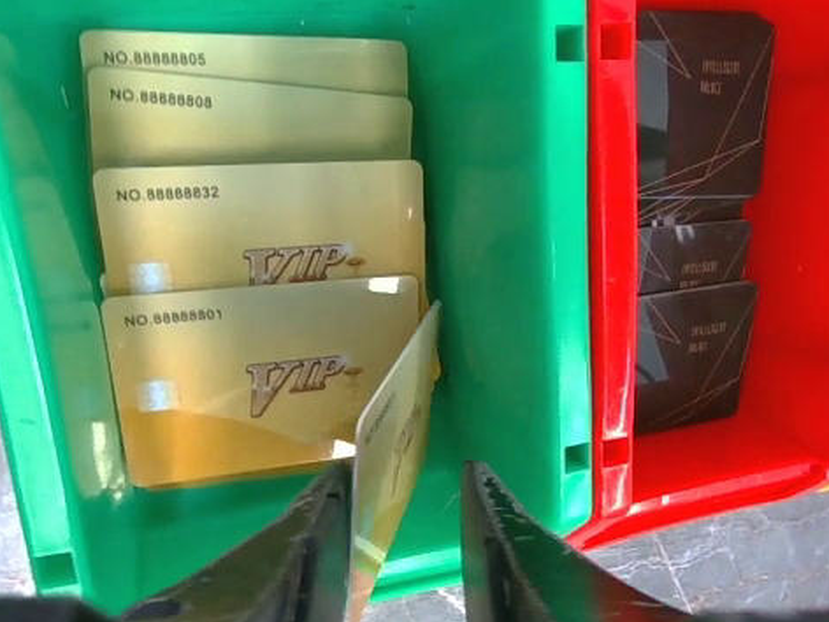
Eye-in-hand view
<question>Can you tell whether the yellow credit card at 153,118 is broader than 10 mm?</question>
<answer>yes</answer>
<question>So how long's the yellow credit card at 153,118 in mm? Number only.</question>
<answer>84</answer>
